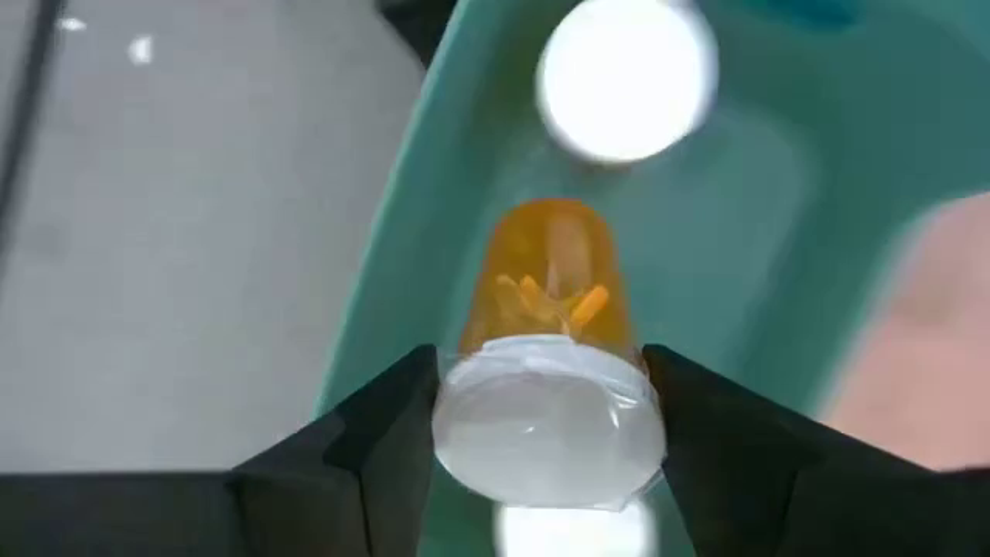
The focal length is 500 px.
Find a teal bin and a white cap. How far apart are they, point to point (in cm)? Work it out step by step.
Teal bin: pixel (764, 217), depth ≈ 19.3 cm
White cap: pixel (548, 424), depth ≈ 8.6 cm
Offset in the image plane ≈ 10.7 cm
Depth offset = 19.3 - 8.6 = 10.7 cm
Straight-line distance = √(offset in the image plane² + depth offset²) = √(10.7² + 10.7²) = 15.1 cm
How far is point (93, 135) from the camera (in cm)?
110.2
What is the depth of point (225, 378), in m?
1.139
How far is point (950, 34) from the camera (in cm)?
11.8
